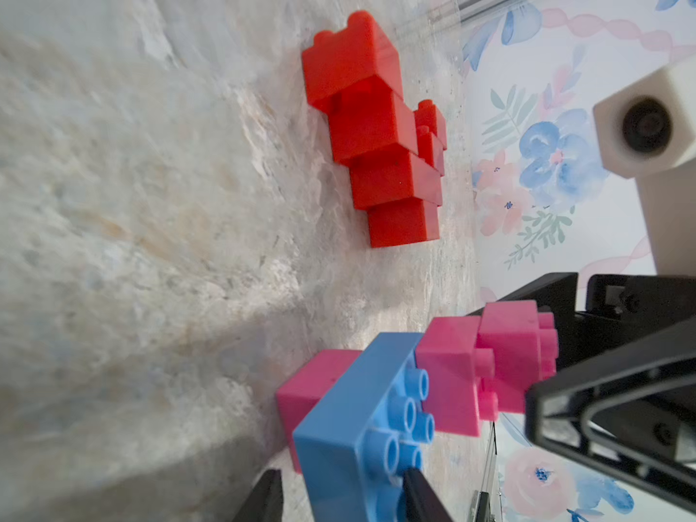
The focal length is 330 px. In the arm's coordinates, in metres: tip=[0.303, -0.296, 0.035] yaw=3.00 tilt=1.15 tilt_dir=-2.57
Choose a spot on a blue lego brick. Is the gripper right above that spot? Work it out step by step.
Blue lego brick: at (352, 453)
Going straight down, the gripper lands at: (279, 465)
Offset right in the picture ≈ -0.018 m (measured in the arm's xy plane; from this camera angle, the point appears right of the landing spot)
Offset up in the picture ≈ 0.013 m
Picture right, in the arm's axes = (cos(yaw), sin(yaw)) = (cos(3.00), sin(3.00)) = (-0.990, 0.141)
Picture up, in the arm's axes = (-sin(yaw), cos(yaw)) = (-0.141, -0.990)
Move = offset right × picture right + offset up × picture up = -0.018 × (-0.990, 0.141) + 0.013 × (-0.141, -0.990) = (0.016, -0.015) m
Goal = tip + move = (0.303, -0.296) + (0.016, -0.015) = (0.319, -0.311) m
Length of the move = √(0.016² + (-0.015)²) = 0.022 m
Lined up (within 0.02 m)? 0.022 ≥ 0.02, so no
